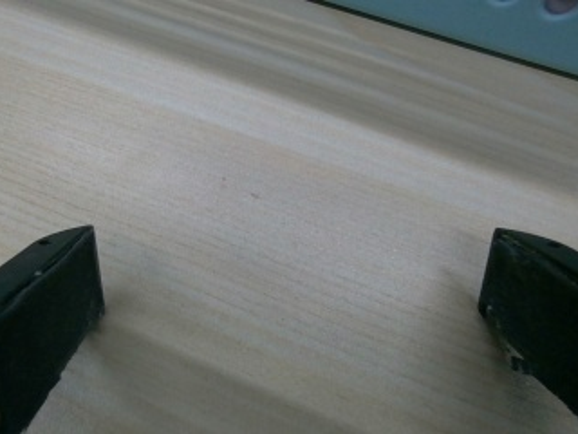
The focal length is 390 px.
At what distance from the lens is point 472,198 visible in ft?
0.376

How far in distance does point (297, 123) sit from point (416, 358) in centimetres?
7.3

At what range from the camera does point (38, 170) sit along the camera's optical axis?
0.108 meters

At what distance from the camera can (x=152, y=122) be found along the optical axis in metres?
0.118

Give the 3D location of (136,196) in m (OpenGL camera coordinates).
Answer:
(-0.043, 0.006, -0.107)

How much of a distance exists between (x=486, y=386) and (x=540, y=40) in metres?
0.105

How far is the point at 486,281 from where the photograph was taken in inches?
3.46

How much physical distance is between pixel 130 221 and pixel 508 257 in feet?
0.293

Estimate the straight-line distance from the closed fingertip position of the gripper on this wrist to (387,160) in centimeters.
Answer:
3.8

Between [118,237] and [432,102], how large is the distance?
104 millimetres

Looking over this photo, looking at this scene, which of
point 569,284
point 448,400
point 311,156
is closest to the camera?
point 569,284

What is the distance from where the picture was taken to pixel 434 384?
0.093 m

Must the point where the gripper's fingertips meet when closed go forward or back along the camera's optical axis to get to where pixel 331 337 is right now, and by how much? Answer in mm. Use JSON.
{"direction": "back", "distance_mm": 18}

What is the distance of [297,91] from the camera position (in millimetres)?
127

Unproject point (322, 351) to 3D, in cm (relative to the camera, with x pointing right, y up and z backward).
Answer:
(0.8, -3.2, -9.4)

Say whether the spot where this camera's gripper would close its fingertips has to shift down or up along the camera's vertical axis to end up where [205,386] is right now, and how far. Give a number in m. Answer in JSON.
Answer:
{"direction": "down", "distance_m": 0.032}

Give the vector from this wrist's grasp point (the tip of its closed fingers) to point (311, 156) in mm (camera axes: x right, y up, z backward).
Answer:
(7, 24, -4)

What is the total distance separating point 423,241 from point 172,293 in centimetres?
6.7

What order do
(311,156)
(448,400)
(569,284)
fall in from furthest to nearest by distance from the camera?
(311,156) > (448,400) > (569,284)

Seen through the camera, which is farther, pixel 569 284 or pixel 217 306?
pixel 217 306

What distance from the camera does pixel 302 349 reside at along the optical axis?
93mm

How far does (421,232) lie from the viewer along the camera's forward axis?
0.357 feet

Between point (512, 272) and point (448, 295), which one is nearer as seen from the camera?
point (512, 272)

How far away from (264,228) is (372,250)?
1.15 inches

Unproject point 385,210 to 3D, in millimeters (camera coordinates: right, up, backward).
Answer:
(26, 2, -111)

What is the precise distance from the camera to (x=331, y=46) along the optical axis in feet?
0.448
